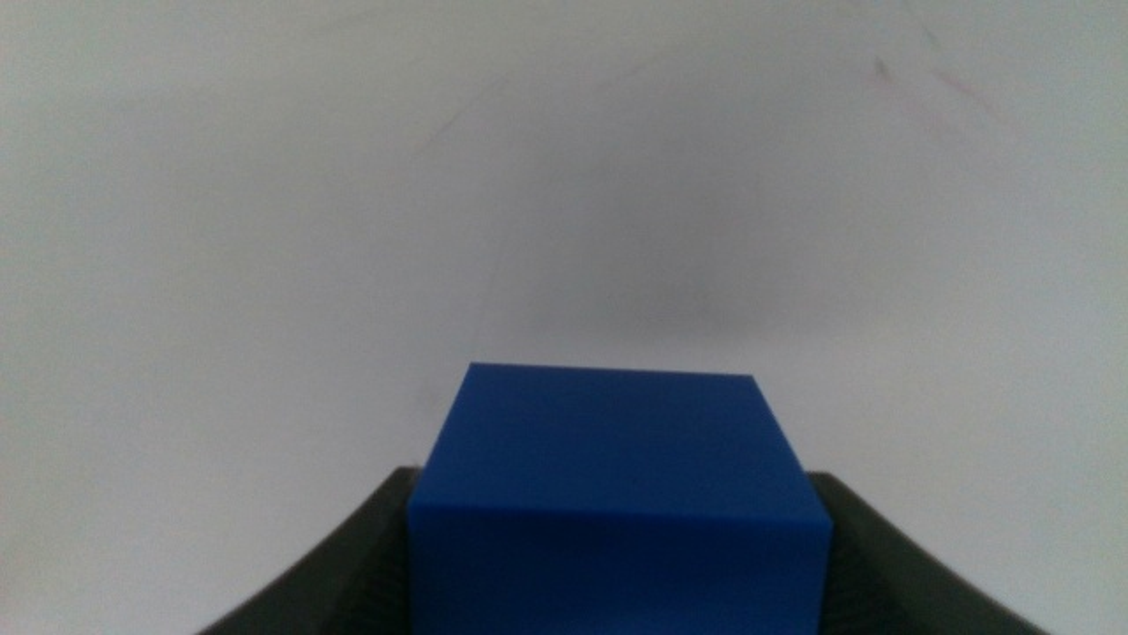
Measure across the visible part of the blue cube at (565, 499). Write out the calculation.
Real size: about 5.3 cm
Edge pixels: (411, 499), (816, 499)
Apparent size = 816 - 411 = 405 px
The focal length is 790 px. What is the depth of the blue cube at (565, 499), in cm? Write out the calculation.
Distance from the camera = focal length * real size / apparent size = 790 * 5.3 / 405 = 10.3 cm
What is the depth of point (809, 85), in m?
0.184
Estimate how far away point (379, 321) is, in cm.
19.9
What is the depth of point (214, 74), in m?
0.192
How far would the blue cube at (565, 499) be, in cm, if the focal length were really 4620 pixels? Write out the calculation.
Distance from the camera = focal length * real size / apparent size = 4620 * 5.3 / 405 = 60.5 cm
